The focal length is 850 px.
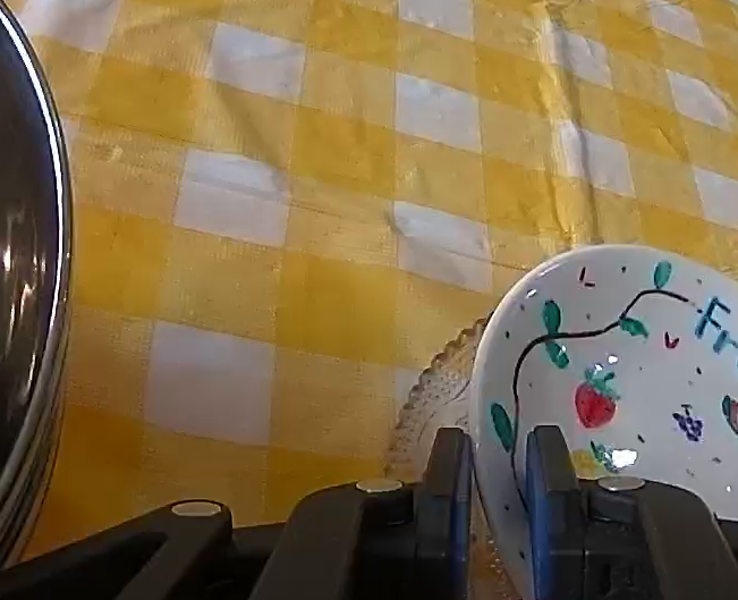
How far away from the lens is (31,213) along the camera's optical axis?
4.05 inches

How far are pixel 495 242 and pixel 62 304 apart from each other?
0.170 metres

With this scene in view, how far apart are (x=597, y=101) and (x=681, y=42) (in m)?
0.085

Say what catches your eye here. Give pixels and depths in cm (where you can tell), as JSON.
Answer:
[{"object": "yellow checked tablecloth", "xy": [505, 35], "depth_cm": 30.6}, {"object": "white plate", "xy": [685, 386]}, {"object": "scalloped clear dish", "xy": [431, 386]}]

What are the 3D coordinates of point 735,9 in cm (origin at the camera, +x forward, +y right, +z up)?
(39.4, 18.8, 15.2)

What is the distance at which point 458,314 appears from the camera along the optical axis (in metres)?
0.233

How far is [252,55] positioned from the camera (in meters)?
0.255

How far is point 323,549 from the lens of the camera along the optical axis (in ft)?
0.293

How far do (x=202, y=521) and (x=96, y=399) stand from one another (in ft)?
0.325

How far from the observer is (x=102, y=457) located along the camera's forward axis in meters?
0.179

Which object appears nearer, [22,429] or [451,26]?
[22,429]

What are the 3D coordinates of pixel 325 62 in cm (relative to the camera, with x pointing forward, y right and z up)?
(26.5, -1.5, 7.6)

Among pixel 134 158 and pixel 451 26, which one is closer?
pixel 134 158

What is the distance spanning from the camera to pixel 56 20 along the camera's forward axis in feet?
0.766

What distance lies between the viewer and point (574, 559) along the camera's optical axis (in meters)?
0.102

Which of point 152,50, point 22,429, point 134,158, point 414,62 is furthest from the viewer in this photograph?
point 414,62

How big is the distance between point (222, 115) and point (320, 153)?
0.101ft

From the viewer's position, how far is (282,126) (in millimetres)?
244
